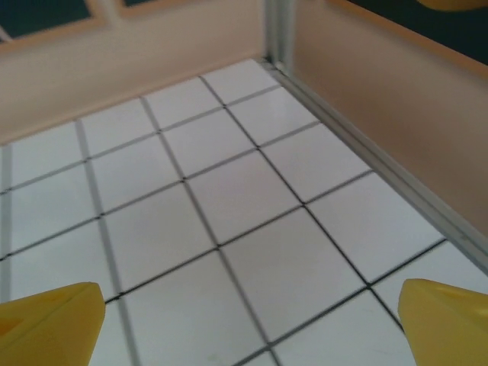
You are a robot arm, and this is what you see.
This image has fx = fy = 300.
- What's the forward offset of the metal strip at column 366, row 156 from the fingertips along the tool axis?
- 27.2 cm
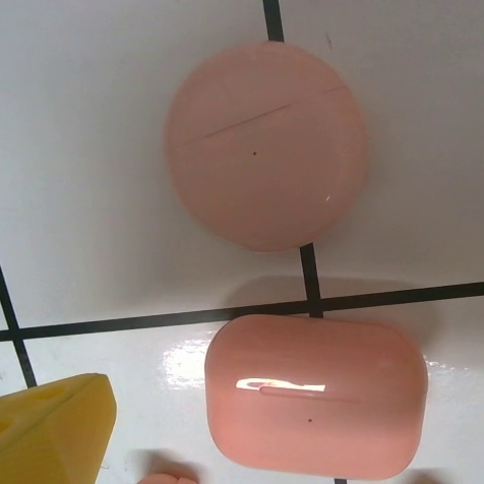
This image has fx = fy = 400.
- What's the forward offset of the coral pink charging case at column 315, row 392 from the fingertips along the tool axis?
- 0.9 cm
